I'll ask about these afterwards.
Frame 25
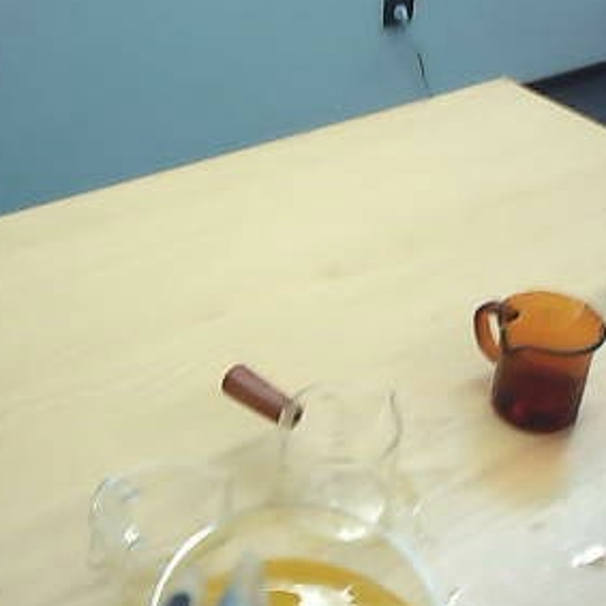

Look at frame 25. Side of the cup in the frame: right.
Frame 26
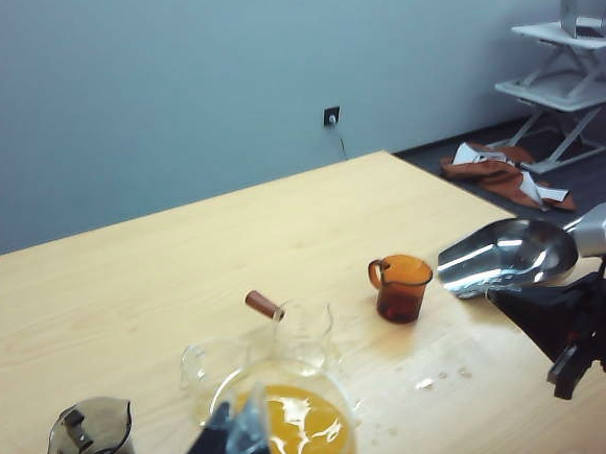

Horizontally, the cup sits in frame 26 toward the right.
